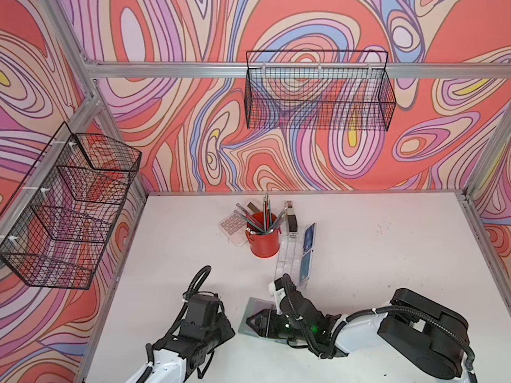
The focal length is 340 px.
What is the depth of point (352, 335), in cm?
64.4
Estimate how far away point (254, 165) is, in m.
1.194
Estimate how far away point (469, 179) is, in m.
1.252
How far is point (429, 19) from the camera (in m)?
0.866
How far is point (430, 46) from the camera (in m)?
0.914
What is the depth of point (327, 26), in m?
0.882
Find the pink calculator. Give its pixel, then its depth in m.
(234, 225), 1.122 m
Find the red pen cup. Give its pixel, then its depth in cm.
(263, 234), 100.6 cm
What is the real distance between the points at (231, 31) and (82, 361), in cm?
94.2
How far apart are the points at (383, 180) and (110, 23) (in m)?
0.953
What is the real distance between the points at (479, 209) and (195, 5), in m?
1.112
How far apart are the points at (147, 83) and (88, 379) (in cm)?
79.3
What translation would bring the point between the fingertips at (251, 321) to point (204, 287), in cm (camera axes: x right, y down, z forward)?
-9.2, -10.9, -11.5
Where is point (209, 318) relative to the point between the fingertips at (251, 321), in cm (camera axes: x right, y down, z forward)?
-6.0, -6.0, -19.5
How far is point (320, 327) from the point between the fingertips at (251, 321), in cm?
22.2
